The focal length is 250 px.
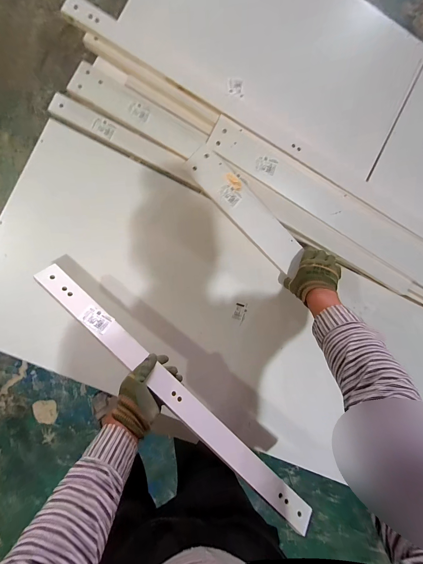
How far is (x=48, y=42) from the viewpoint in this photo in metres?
1.214

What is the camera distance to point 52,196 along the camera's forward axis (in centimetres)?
62.4

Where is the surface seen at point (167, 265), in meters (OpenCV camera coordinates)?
(-0.118, -0.044, 0.679)

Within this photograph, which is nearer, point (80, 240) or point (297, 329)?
point (80, 240)

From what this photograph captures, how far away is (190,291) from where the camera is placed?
69.4 centimetres

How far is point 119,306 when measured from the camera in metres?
0.647

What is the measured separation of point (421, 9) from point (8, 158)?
2.365 meters

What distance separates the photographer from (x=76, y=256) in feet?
2.110

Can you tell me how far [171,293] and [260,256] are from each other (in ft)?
0.830

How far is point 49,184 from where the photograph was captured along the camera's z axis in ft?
2.037

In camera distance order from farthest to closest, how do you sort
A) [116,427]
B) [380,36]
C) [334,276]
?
[380,36], [334,276], [116,427]

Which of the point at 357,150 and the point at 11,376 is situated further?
the point at 11,376

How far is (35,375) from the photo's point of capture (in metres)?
1.188

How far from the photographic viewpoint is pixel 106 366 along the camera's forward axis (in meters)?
0.721

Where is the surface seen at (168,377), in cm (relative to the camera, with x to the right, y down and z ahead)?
(-9.0, 19.7, 53.0)

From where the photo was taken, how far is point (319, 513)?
1328 mm

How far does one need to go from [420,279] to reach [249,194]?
21.11 inches

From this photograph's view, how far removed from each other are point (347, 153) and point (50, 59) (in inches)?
58.09

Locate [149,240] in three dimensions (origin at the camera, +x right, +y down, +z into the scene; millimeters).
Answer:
(-162, -107, 661)

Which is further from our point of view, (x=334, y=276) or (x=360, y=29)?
(x=360, y=29)

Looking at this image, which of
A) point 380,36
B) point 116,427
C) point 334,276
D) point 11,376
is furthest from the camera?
point 11,376

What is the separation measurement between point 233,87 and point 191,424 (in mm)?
820

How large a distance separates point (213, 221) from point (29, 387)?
3.924 feet
